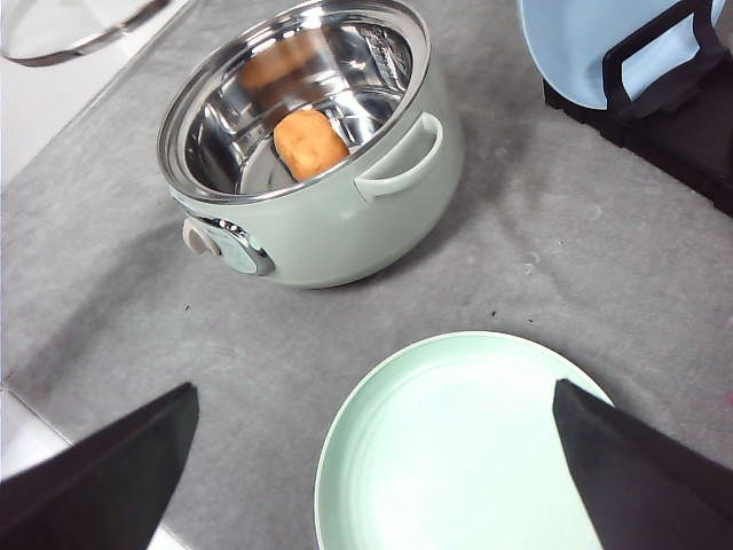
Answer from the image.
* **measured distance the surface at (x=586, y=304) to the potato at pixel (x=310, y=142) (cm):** 25.1
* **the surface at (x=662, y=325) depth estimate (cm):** 35.1
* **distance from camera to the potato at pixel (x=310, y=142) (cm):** 43.2
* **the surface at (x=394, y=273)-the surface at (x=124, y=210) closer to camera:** surface at (x=394, y=273)
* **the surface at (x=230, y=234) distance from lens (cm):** 39.1
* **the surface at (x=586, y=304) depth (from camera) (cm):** 37.7
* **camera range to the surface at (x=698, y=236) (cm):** 37.6
